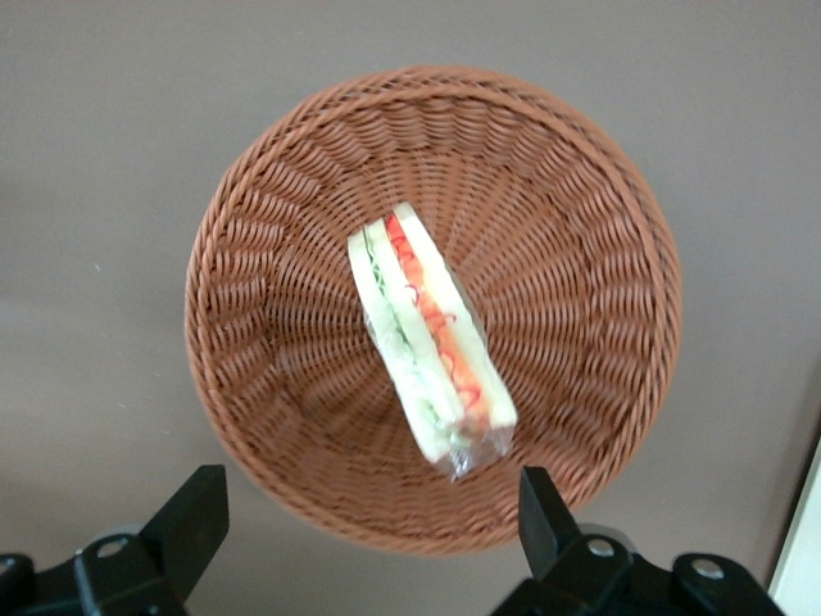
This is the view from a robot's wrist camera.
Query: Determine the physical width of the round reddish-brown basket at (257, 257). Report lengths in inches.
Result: 11.3
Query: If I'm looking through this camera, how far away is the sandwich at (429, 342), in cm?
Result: 24.8
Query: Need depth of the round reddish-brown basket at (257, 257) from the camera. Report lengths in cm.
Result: 31.5
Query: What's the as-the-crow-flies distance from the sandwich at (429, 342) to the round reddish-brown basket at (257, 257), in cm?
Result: 13.6
